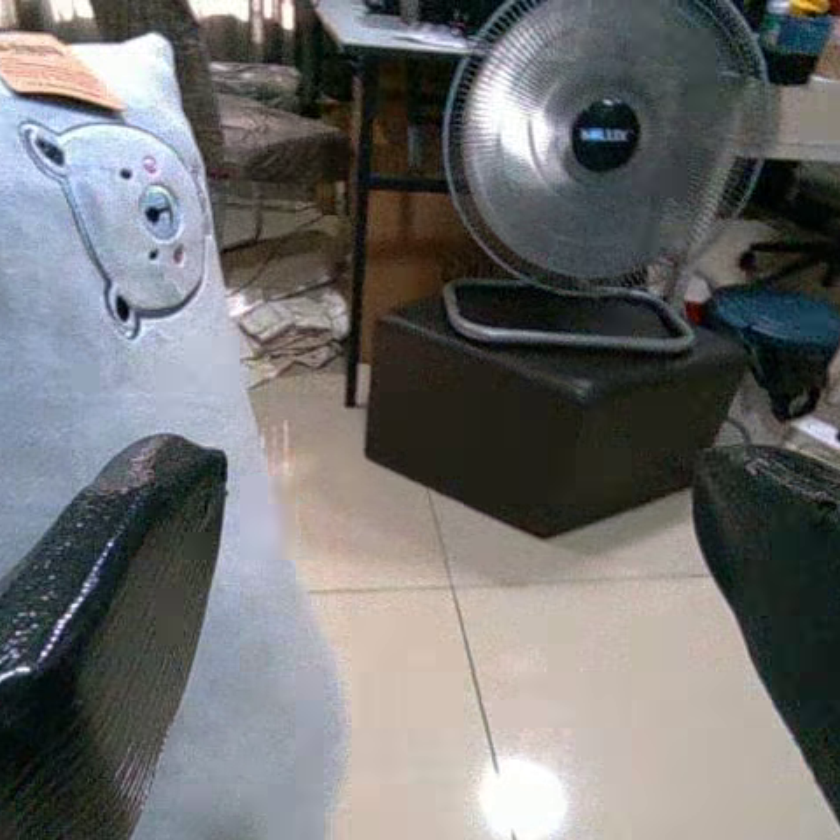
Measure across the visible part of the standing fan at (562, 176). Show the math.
True size: about 41.4 cm
Opposite edges: (447, 176), (755, 176)
Apparent size = 755 - 447 = 308 px
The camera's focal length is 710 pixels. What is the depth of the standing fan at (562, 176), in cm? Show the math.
Distance from the camera = focal length * true size / apparent size = 710 * 41.4 / 308 = 95.4 cm
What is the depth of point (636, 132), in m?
0.914
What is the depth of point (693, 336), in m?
1.040
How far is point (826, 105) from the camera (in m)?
1.111
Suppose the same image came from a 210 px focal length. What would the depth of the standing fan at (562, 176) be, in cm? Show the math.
Distance from the camera = focal length * true size / apparent size = 210 * 41.4 / 308 = 28.2 cm
